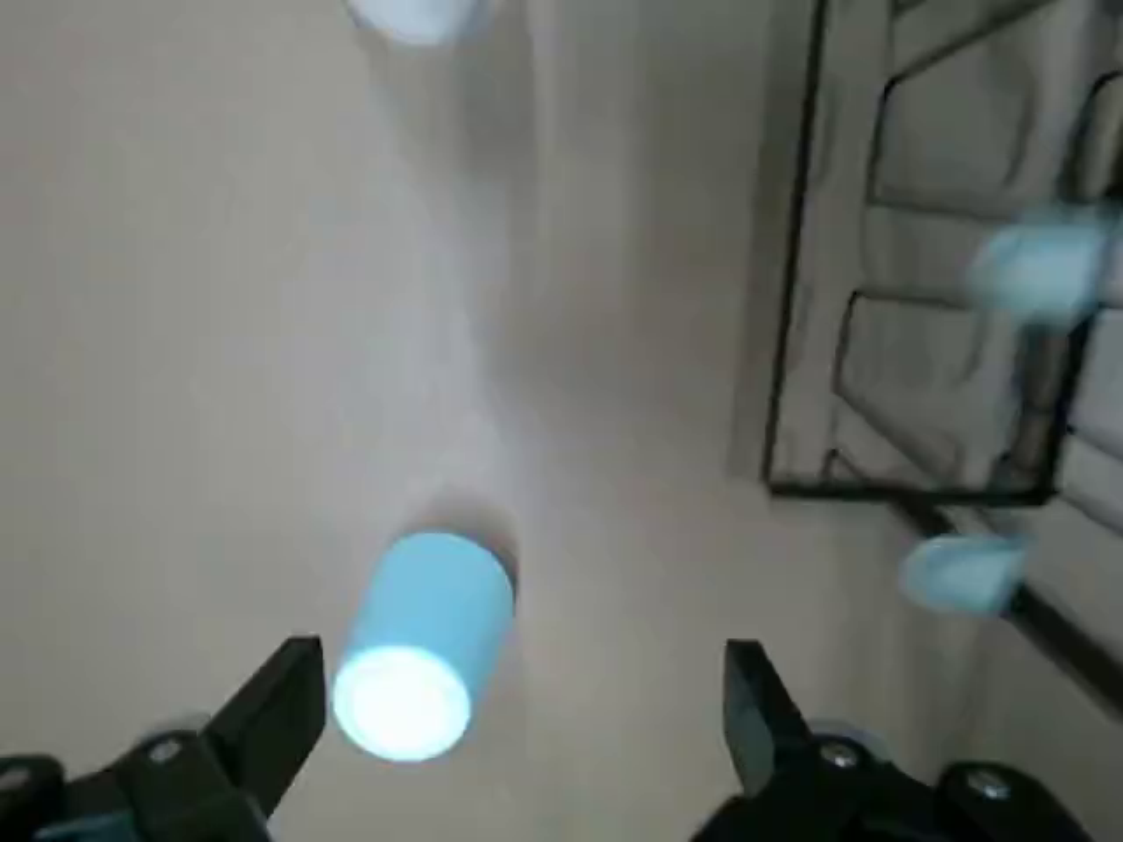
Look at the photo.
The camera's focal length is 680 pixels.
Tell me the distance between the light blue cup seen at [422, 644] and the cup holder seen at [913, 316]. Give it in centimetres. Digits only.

25.3

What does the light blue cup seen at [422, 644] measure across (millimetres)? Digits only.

63

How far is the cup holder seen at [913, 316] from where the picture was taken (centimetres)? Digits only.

30.0

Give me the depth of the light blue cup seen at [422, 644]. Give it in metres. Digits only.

0.273

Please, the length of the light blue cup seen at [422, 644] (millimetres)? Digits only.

105

